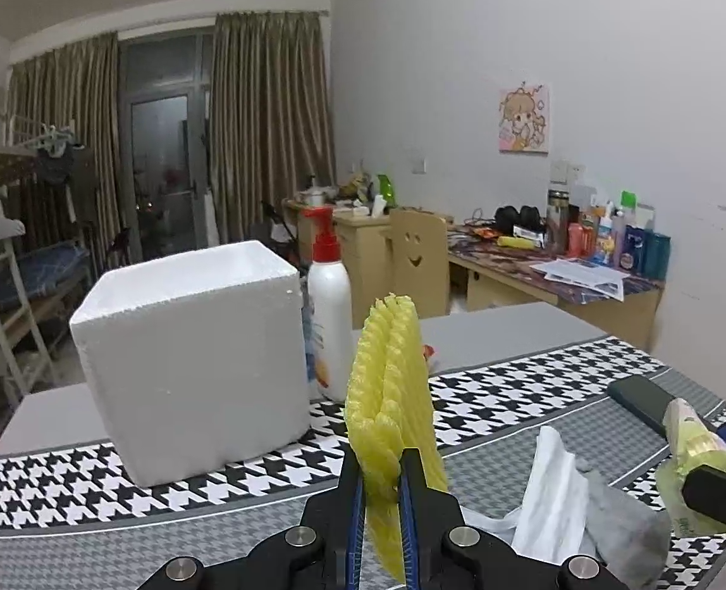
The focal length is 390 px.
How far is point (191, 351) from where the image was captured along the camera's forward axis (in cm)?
26.1

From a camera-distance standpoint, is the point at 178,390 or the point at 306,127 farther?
the point at 306,127

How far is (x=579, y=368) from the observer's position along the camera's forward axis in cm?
45.7

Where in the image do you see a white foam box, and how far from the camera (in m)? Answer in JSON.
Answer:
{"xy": [193, 356], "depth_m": 0.263}

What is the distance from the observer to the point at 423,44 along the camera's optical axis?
6.643 feet

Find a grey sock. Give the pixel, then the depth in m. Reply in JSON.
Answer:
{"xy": [625, 536], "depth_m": 0.189}

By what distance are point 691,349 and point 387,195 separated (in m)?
2.15

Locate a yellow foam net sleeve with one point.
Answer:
[391,400]

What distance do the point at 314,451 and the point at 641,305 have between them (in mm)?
1073

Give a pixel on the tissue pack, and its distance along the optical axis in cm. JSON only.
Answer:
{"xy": [694, 457], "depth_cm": 10.2}

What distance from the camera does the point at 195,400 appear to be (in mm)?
273

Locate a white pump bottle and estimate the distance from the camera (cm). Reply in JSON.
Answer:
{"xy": [329, 329], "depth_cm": 37.7}

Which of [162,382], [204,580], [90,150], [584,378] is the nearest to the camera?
[204,580]

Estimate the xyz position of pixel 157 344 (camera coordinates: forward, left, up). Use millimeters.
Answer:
(247, 146, -30)

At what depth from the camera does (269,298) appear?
27.8 centimetres

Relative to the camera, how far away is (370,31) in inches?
102.65

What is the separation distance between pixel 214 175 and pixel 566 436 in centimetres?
368.1

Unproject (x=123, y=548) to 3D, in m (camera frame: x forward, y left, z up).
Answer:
(0.206, 0.187, -0.180)

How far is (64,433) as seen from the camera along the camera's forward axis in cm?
33.2

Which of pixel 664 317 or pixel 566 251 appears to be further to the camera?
pixel 566 251

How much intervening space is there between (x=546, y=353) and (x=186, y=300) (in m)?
0.46

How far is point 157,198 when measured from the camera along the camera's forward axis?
3.40m
